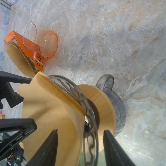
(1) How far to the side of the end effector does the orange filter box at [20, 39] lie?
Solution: Left 0.200 meters
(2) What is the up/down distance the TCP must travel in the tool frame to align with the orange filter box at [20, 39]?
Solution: Up 0.057 meters
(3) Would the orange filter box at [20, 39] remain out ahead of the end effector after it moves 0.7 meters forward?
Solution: Nope
